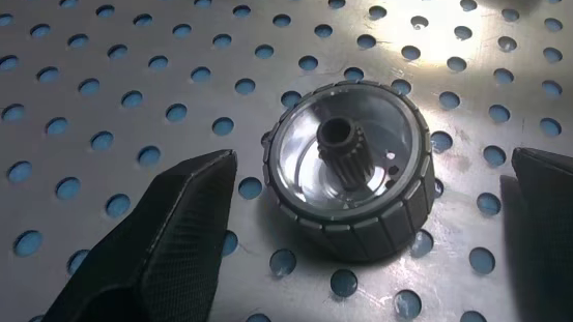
Tell me the width of the metal roller in the real world. Report lengths in millimetres.
Answer: 39
